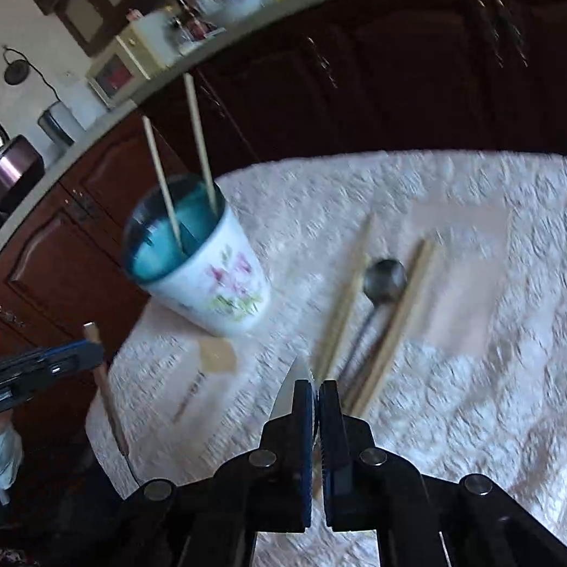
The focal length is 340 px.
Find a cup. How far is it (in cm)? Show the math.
Position in the image: (214, 282)
Opposite edges: (165, 305), (234, 214)
Apparent span = √((234 - 165)² + (305 - 214)²) = 114 px
True span ≈ 10.4 cm
Depth = focal length × true span / apparent span = 340 × 10.4 / 114 = 31.0 cm
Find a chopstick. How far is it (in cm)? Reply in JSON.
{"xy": [426, 252], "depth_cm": 28.4}
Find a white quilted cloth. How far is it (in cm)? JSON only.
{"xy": [562, 439], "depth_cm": 15.5}
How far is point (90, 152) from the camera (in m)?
0.91
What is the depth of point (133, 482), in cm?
28.6
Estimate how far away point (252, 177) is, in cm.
44.3
